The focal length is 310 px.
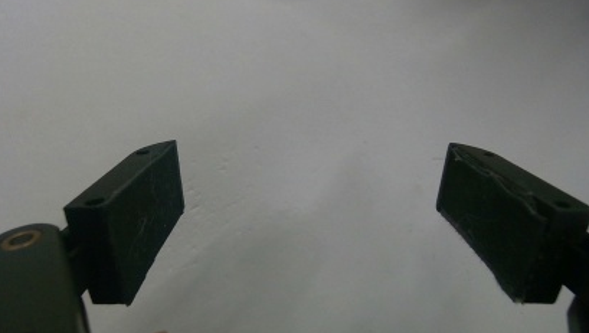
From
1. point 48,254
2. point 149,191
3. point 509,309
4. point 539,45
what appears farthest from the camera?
point 539,45

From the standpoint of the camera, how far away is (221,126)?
0.163m

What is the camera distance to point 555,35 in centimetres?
22.9

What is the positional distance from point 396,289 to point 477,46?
0.179 m

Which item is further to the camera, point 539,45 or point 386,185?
point 539,45

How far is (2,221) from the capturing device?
129 mm

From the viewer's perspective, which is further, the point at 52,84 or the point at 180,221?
the point at 52,84

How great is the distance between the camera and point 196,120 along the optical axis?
0.164 meters

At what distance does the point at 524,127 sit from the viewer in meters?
0.180

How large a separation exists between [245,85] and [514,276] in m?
0.151

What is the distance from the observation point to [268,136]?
0.532ft

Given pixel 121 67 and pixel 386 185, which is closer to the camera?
pixel 386 185

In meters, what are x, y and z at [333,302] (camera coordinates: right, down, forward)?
(0.015, 0.053, 0.123)

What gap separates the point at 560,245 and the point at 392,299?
7.2 centimetres

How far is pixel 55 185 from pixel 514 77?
0.873 feet

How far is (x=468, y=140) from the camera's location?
0.562 feet

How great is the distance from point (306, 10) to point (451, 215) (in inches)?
7.15

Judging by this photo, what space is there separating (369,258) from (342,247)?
0.041 ft

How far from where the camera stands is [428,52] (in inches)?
8.18

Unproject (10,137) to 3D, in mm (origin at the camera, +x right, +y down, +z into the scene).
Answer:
(-138, -14, 150)

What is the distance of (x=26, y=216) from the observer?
0.131 m

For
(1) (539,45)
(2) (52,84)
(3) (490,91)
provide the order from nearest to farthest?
(2) (52,84) → (3) (490,91) → (1) (539,45)

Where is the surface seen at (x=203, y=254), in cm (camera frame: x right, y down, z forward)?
(-3.8, 3.6, 12.9)
